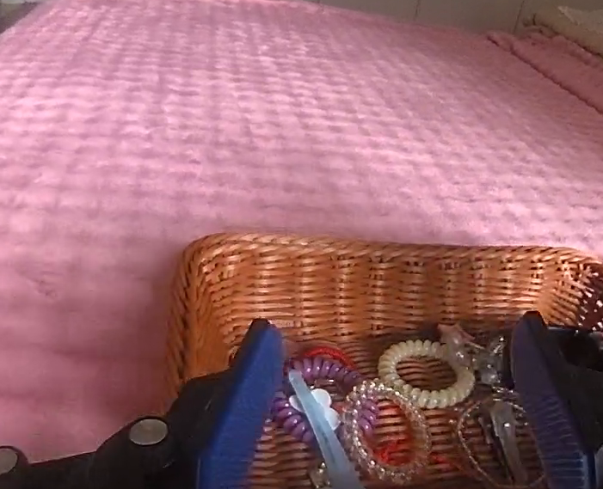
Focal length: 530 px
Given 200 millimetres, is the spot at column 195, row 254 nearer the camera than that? no
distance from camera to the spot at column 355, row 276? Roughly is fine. ~319 millimetres
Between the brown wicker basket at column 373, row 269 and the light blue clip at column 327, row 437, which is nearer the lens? the light blue clip
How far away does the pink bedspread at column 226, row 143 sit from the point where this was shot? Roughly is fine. ~523 millimetres
